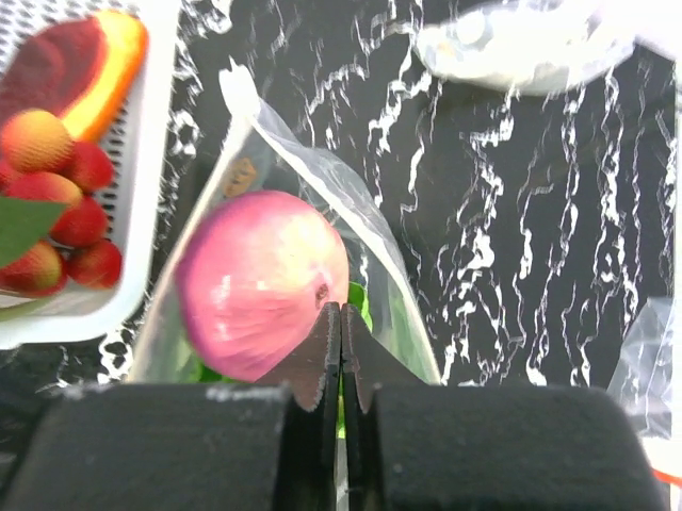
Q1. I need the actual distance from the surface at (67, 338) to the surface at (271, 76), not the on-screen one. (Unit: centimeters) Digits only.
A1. 29.5

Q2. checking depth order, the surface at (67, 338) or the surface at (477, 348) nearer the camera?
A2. surface at (67, 338)

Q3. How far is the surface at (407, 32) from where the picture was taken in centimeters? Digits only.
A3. 45.7

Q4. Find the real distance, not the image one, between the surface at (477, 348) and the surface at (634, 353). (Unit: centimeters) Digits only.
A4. 19.6

